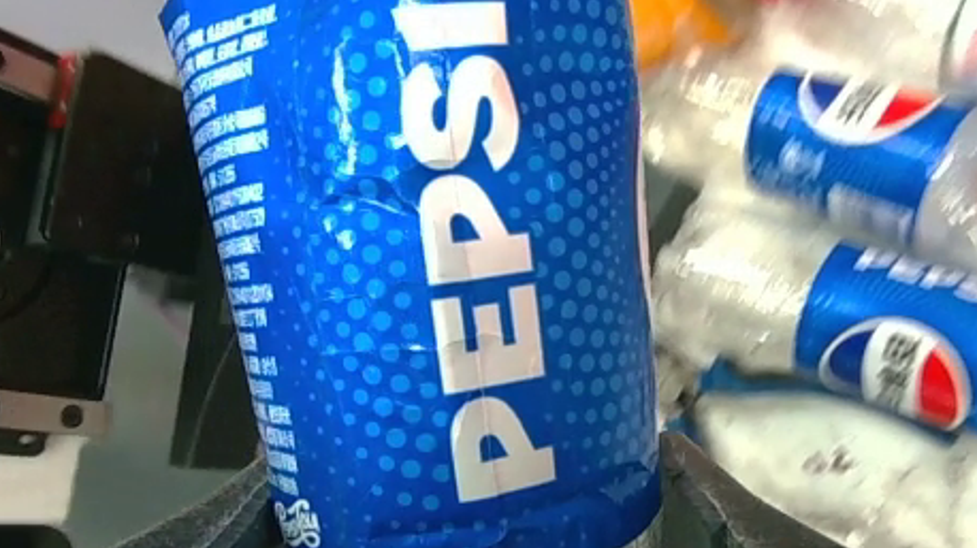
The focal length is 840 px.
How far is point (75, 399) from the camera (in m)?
0.205
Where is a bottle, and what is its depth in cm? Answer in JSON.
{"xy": [434, 269], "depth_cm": 9.2}
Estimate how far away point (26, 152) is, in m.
0.196
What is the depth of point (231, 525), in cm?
9.9
